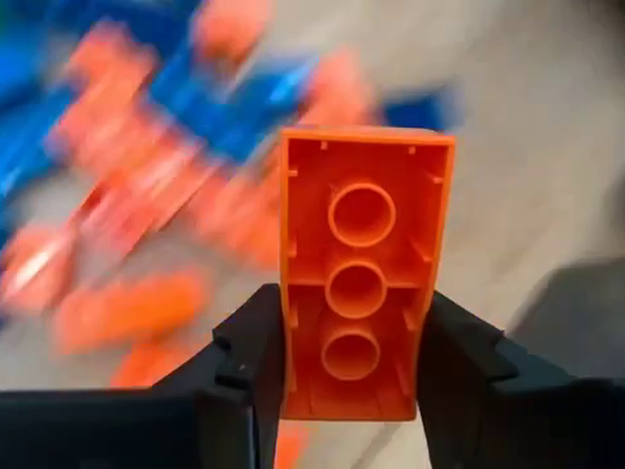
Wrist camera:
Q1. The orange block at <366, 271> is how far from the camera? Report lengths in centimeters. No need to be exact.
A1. 9

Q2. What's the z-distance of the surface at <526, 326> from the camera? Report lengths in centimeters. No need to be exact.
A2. 34

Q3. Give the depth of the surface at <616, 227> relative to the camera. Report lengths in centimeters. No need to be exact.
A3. 41

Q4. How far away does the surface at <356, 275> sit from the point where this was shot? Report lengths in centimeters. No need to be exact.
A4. 9

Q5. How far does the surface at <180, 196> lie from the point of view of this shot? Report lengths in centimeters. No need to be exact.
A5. 22

